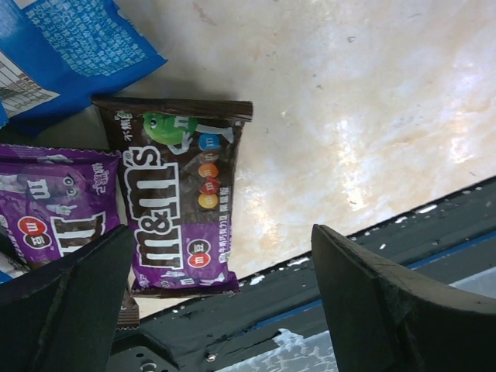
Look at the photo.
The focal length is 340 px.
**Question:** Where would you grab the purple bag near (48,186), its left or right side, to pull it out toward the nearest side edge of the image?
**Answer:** left

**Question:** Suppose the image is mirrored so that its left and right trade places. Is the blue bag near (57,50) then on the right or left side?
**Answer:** right

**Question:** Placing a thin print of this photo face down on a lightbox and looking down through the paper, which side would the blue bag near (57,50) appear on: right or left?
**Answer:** right

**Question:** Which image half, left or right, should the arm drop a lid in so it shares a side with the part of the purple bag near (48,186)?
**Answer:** left

